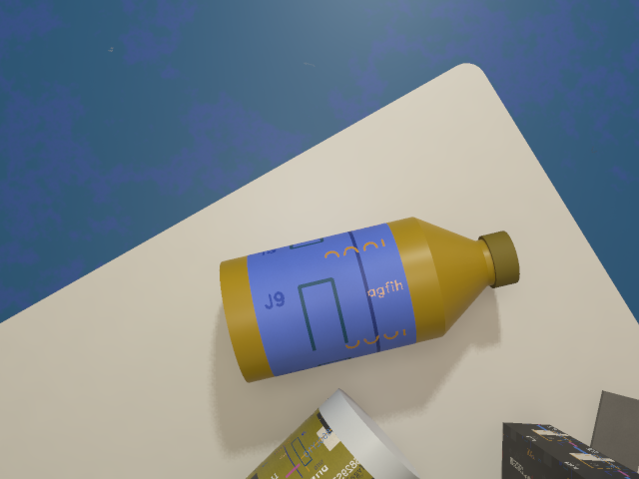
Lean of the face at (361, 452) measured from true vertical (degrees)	82 deg
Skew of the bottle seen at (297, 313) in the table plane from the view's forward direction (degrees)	81 deg
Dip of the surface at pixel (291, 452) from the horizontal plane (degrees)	59 deg
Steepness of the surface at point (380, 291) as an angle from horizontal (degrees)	4 deg
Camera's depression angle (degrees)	85 deg
